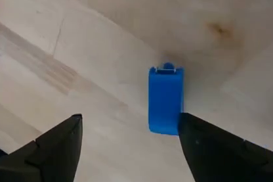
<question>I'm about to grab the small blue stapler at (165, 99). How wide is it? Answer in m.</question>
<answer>0.018 m.</answer>
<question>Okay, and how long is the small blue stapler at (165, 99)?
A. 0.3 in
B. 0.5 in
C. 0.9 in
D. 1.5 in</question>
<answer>D</answer>
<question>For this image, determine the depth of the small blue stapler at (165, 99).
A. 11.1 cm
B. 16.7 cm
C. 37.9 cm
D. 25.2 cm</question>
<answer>A</answer>
